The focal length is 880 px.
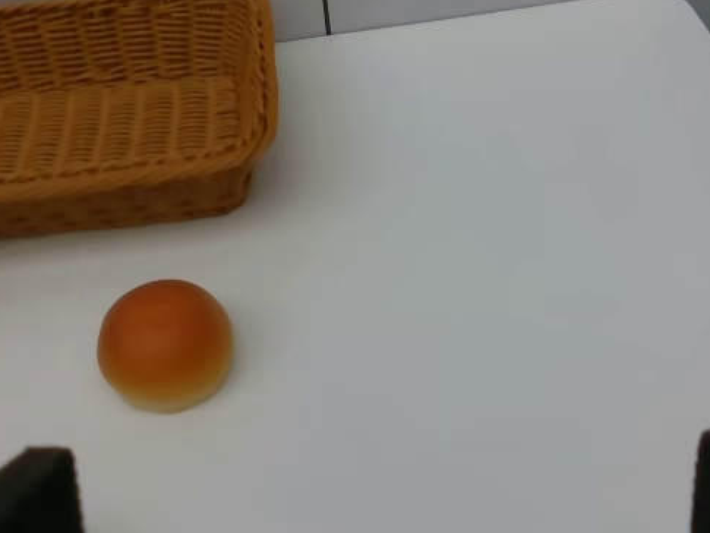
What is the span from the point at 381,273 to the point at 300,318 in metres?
0.05

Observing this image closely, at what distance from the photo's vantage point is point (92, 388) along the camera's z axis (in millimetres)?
464

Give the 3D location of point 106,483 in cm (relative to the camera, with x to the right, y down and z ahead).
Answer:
(-11.9, 10.4, 42.5)

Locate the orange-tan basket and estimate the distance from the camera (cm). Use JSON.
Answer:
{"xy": [65, 202], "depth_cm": 50.9}

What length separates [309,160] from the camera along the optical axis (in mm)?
571

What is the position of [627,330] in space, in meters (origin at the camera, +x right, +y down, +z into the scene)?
(0.141, 0.033, 0.459)

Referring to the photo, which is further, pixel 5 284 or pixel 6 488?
pixel 5 284

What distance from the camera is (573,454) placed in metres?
0.41

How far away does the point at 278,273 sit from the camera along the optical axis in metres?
0.51

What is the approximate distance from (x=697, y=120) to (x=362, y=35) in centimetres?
24.7

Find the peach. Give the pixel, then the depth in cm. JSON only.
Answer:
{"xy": [166, 344], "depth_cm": 42.2}

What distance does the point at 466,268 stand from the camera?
49.7cm

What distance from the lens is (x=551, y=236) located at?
50.8cm

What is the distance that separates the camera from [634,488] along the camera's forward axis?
400mm

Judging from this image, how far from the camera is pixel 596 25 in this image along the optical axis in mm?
643

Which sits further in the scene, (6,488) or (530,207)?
(530,207)

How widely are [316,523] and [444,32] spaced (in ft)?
1.29

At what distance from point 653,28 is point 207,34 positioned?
0.32 meters

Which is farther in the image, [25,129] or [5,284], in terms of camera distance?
[25,129]
